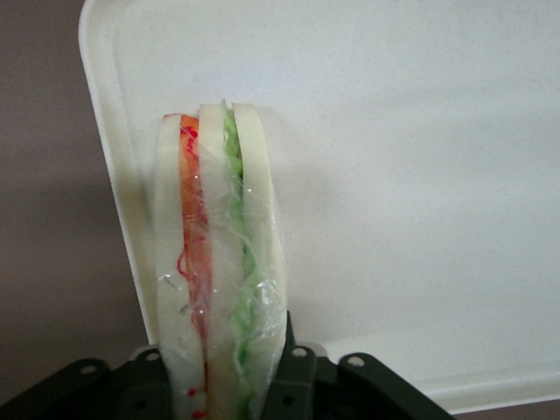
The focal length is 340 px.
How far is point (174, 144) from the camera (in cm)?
14.1
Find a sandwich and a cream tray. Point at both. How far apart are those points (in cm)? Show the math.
Sandwich: pixel (213, 244), depth ~ 12.3 cm
Cream tray: pixel (394, 175), depth ~ 18.7 cm
Gap in the image plane ~ 9.2 cm
Depth gap = 18.7 - 12.3 = 6.4 cm
Straight-line distance = sqrt(gap in the image plane**2 + depth gap**2) = sqrt(9.2**2 + 6.4**2) = 11.2 cm
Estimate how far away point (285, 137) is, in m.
0.179
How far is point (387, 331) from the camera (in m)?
0.209
